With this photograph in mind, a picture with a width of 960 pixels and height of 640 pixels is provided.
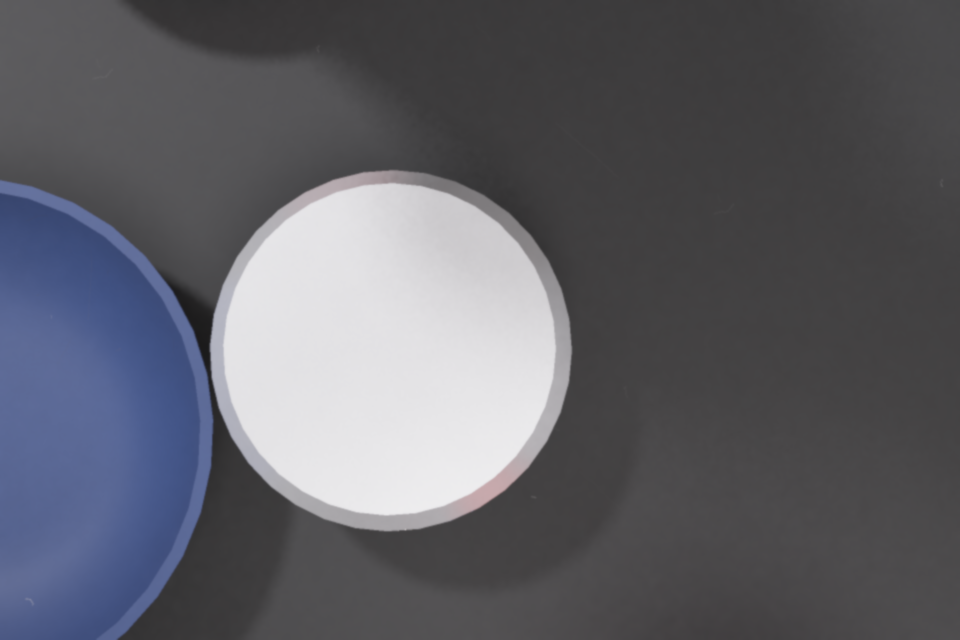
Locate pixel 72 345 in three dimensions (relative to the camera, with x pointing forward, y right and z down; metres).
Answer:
(0.297, -0.106, 0.007)

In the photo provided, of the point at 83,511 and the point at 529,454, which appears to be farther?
the point at 83,511

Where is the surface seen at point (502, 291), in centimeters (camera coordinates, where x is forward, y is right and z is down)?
(26.7, 0.5, -0.7)

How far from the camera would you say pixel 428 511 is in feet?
0.862

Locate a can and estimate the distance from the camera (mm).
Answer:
(391, 350), 266 mm

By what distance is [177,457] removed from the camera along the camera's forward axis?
28.4cm

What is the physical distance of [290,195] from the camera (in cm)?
30.5

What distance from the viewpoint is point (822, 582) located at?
0.968ft

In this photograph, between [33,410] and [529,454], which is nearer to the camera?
[529,454]

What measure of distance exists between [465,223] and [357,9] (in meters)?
0.079

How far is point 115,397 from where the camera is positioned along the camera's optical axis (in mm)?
296

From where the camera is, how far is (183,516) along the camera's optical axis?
273 millimetres

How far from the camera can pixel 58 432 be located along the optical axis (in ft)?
0.968

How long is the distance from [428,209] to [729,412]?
0.318 ft

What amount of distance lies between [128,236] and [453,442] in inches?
4.26

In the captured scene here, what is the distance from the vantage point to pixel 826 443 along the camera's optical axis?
298 mm
